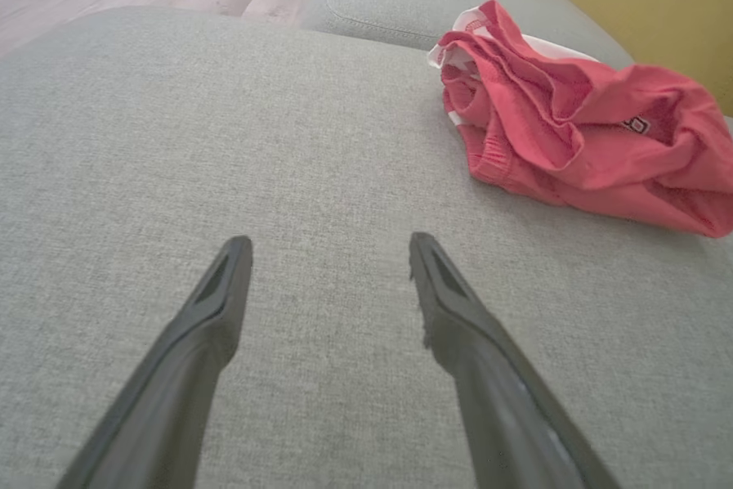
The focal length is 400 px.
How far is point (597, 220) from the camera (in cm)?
22.9
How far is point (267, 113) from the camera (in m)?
0.261
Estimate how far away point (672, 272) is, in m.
0.210
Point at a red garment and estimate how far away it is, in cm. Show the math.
Pixel: (603, 140)
Endpoints: (561, 204), (614, 70)
Size in the image = √((614 - 561)² + (204 - 70)²) = 144 px
Physical size ≈ 7.4 cm
Distance from the camera = focal length · physical size / size in the image = 400 · 7.4 / 144 = 20.6 cm
